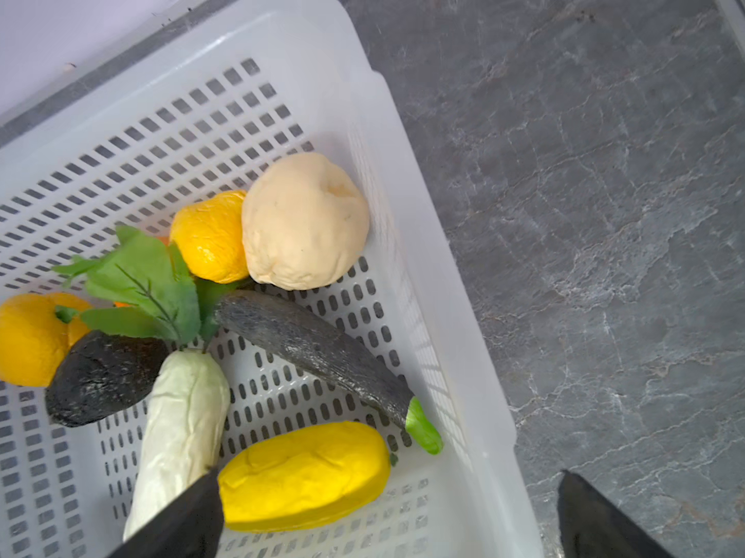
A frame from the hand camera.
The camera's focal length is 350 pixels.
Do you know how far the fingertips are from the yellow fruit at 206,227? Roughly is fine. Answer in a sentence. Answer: Measured at the fingertips, my distance to the yellow fruit at 206,227 is 18 cm.
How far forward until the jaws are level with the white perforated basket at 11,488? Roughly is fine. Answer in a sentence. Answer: The along-axis distance from the fingertips to the white perforated basket works out to 10 cm.
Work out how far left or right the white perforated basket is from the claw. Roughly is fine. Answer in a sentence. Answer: The left/right gap between the gripper fingers and the white perforated basket measures 26 cm to the left.
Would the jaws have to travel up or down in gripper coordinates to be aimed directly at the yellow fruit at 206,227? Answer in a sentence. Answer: In the end effector's frame, the vertical direction toward the yellow fruit at 206,227 is up.
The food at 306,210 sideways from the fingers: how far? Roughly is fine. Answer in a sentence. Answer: Measured sideways from the fingers, the position of the food at 306,210 is 4 cm to the left.
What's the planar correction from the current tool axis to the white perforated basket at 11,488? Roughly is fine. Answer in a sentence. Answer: The alignment correction needed for the white perforated basket at 11,488 in the end effector's frame is 26 cm to the left and 13 cm down.
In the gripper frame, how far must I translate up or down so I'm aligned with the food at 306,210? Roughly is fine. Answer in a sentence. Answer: In the end effector frame, the vertical misalignment between the approach axis and the food at 306,210 is 4 cm up.
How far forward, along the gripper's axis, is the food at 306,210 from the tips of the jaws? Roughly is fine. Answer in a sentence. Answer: In the gripper's forward direction, the gap from the tips to the food at 306,210 measures 12 cm.
